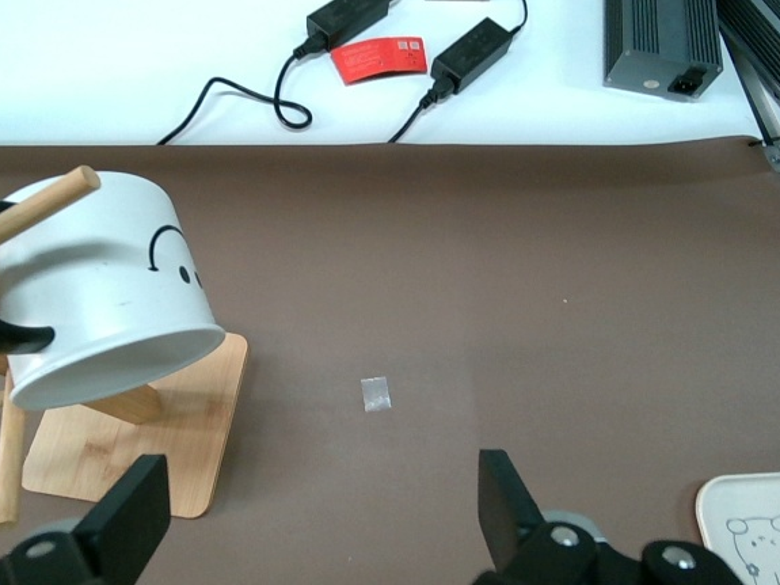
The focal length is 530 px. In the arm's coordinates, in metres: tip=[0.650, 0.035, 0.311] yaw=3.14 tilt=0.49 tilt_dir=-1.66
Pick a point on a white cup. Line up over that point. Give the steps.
White cup: pixel (103, 273)
Spot straight below the gripper: (335, 477)
Error right in the picture: about -0.096 m
Error up in the picture: about 0.078 m
Picture right, in the arm's axes = (cos(yaw), sin(yaw)) = (cos(3.14), sin(3.14)) = (-1.000, 0.002)
Picture up, in the arm's axes = (-sin(yaw), cos(yaw)) = (-0.002, -1.000)
Move = error right * picture right + error up * picture up = -0.096 * (-1.000, 0.002) + 0.078 * (-0.002, -1.000) = (0.096, -0.078) m
Target = tip + move = (0.650, 0.035) + (0.096, -0.078) = (0.746, -0.043) m
Length of the move = sqrt(0.096^2 + (-0.078)^2) = 0.124 m
Lined up already (within 0.02 m)? 0.124 >= 0.02, so no
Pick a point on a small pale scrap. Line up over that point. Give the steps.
Small pale scrap: pixel (375, 388)
Spot straight below the gripper: (335, 477)
Error right in the picture: about 0.037 m
Error up in the picture: about 0.077 m
Picture right, in the arm's axes = (cos(yaw), sin(yaw)) = (cos(3.14), sin(3.14)) = (-1.000, 0.002)
Picture up, in the arm's axes = (-sin(yaw), cos(yaw)) = (-0.002, -1.000)
Move = error right * picture right + error up * picture up = 0.037 * (-1.000, 0.002) + 0.077 * (-0.002, -1.000) = (-0.037, -0.077) m
Target = tip + move = (0.650, 0.035) + (-0.037, -0.077) = (0.613, -0.042) m
Length of the move = sqrt((-0.037)^2 + (-0.077)^2) = 0.085 m
Lined up already (within 0.02 m)? 0.085 >= 0.02, so no
